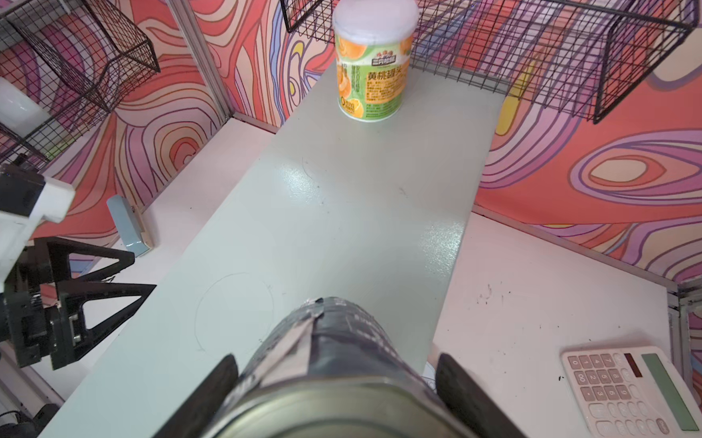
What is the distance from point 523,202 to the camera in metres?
0.623

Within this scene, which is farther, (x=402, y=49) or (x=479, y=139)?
(x=479, y=139)

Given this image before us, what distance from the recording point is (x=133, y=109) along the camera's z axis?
1.987 ft

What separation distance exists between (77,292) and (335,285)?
8.52 inches

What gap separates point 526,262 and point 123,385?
0.675 m

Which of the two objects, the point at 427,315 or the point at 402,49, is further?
the point at 402,49

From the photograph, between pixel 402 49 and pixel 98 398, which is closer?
pixel 98 398

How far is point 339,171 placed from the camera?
0.265 meters

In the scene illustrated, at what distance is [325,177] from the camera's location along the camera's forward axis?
0.262 meters

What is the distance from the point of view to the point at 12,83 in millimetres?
412

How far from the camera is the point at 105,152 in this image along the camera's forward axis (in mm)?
586

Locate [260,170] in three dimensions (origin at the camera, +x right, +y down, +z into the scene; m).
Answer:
(-0.093, -0.046, 0.266)

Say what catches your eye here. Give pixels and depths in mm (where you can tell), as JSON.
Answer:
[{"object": "dark navy can", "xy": [338, 351]}, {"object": "calculator", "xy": [632, 392], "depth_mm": 469}]

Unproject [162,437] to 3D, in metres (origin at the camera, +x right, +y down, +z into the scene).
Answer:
(-0.044, 0.047, 0.059)

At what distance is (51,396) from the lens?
467 mm

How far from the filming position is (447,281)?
0.214m

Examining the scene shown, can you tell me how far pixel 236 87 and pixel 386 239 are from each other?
75.3cm

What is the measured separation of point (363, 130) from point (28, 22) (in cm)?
58.6
